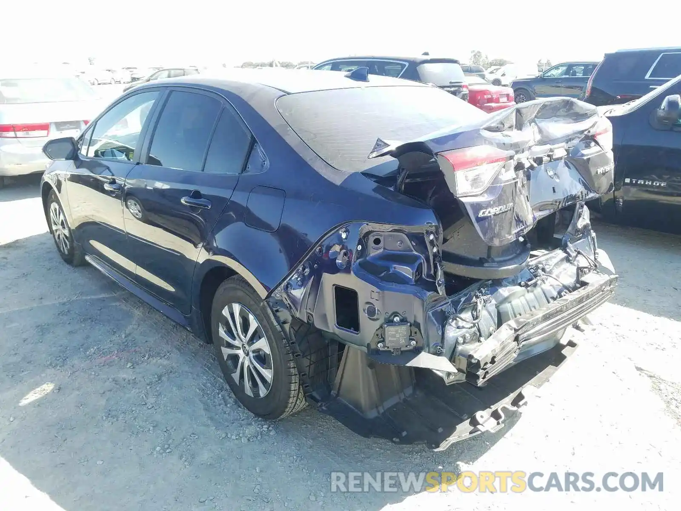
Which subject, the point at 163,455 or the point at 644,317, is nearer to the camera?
the point at 163,455

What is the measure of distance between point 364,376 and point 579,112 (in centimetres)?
182

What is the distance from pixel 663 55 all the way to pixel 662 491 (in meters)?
8.01

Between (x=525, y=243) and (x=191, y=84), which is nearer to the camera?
(x=525, y=243)

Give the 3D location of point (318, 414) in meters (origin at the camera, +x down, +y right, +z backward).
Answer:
(0.90, -0.12, -3.04)

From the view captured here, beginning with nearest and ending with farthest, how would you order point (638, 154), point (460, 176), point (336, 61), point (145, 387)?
1. point (460, 176)
2. point (145, 387)
3. point (638, 154)
4. point (336, 61)

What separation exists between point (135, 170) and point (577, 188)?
269 cm

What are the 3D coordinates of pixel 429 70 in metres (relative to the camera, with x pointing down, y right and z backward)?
(-3.35, 1.61, -9.77)

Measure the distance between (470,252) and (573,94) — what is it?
48.5 ft

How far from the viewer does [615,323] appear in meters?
3.86

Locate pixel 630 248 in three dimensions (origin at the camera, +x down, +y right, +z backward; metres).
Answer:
(-0.07, 2.89, -5.36)

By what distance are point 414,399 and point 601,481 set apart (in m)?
0.96

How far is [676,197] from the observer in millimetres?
4871

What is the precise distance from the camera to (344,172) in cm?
245

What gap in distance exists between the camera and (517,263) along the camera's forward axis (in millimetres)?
2525

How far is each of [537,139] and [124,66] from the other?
203ft

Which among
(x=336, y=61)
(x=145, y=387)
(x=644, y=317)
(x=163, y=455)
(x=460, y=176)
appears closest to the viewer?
(x=460, y=176)

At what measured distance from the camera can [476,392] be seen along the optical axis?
2.59m

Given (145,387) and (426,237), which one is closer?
(426,237)

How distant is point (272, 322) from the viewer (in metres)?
2.60

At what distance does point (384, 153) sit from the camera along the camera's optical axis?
229cm

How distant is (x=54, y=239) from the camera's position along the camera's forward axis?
522cm

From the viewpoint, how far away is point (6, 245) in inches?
228
